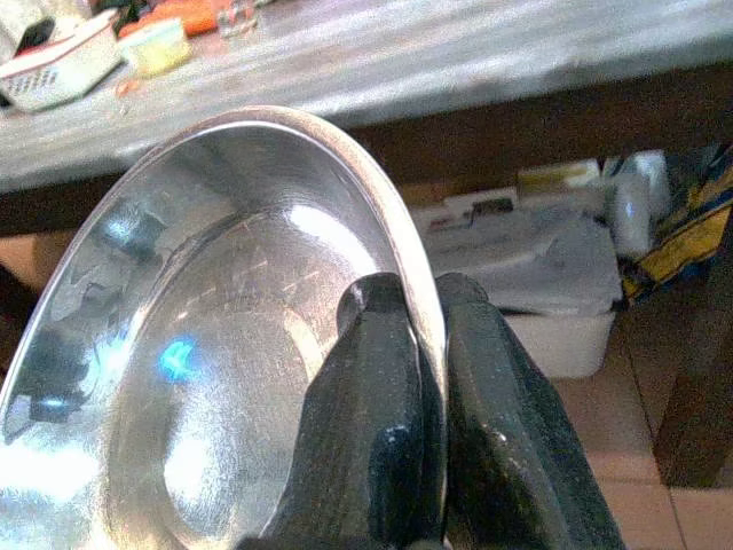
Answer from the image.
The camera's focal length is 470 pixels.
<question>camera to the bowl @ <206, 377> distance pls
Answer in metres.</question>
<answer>0.150 metres</answer>
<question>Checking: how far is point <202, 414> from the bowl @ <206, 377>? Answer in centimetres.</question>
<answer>1.1 centimetres</answer>
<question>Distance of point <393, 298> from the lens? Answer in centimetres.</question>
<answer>8.0 centimetres</answer>
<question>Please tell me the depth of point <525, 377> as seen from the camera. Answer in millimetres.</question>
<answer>65 millimetres</answer>
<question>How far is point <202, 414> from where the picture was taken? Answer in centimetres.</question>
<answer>14.6 centimetres</answer>
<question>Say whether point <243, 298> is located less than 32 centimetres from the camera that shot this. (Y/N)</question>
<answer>Y</answer>
